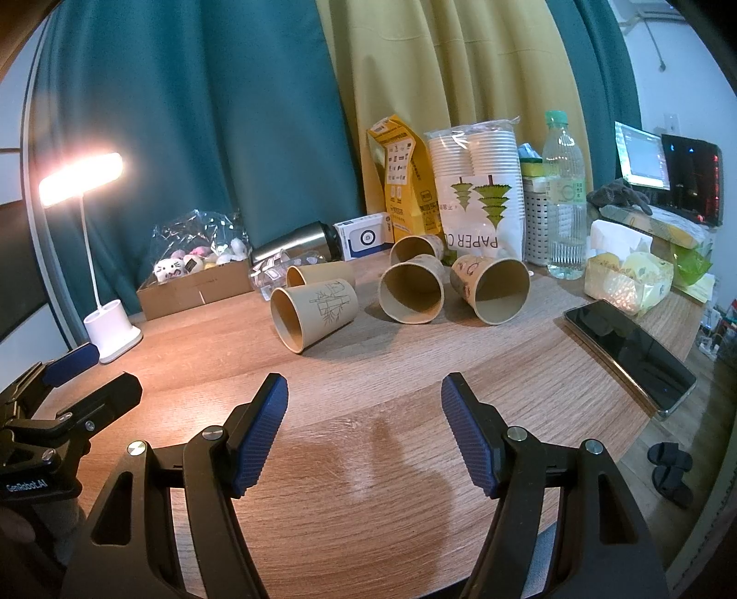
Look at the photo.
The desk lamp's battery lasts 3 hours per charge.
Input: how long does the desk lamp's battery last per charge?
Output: 3 hours
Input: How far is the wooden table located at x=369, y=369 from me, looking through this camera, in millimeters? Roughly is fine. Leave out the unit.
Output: 262
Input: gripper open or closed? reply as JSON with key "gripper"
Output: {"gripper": "open"}
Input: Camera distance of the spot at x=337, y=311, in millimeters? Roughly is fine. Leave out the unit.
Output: 310
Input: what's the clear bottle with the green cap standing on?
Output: the wooden table
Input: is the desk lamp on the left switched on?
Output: Yes, the lamp is lit.
